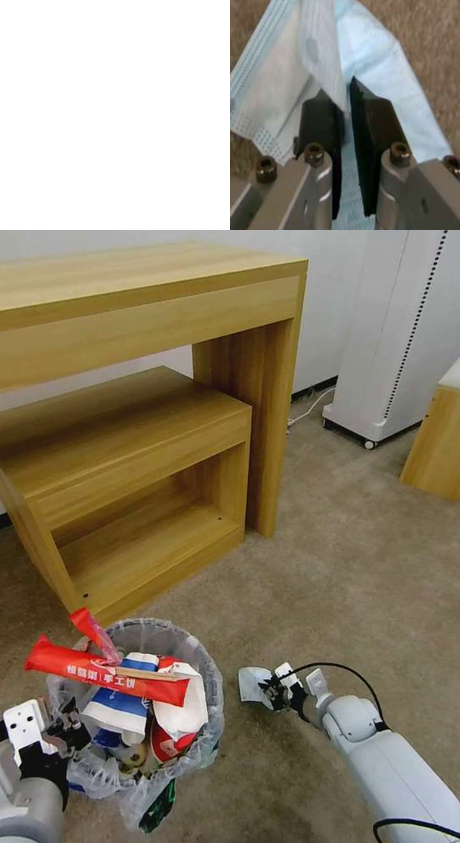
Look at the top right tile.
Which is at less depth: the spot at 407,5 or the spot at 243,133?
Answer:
The spot at 243,133.
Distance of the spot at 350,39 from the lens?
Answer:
Approx. 5.2 inches.
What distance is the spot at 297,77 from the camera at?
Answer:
Approx. 5.2 inches.
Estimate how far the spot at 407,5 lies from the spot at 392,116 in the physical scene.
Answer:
Approx. 2.8 inches.
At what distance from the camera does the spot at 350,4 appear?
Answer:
Approx. 5.4 inches.
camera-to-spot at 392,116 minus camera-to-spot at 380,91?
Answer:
Approx. -1.1 inches.
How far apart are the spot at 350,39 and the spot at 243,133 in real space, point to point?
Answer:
Approx. 2.8 inches.
